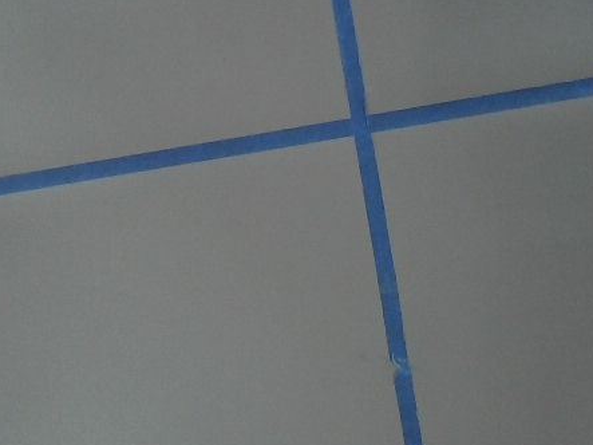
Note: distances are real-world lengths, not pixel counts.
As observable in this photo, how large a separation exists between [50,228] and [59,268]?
2.3 centimetres

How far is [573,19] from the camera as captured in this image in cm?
34.0

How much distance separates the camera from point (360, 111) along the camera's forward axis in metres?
0.342

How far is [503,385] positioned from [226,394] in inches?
6.07

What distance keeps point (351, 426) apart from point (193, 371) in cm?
9.4

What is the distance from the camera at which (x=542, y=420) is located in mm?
354

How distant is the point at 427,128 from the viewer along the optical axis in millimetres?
343

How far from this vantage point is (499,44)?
0.341 m

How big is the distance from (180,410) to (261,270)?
0.092 metres

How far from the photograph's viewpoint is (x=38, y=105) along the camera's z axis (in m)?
0.339

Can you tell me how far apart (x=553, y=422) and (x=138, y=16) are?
0.321 meters

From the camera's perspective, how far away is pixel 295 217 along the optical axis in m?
0.345

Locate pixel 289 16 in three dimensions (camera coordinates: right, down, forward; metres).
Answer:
(-0.004, -0.112, 0.338)

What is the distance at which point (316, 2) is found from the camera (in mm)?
338

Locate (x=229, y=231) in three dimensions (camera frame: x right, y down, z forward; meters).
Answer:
(-0.037, 0.005, 0.345)

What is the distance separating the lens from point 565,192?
1.136 ft

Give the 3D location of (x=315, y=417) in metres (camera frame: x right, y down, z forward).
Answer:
(0.010, 0.109, 0.353)

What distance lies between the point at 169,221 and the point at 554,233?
0.695ft
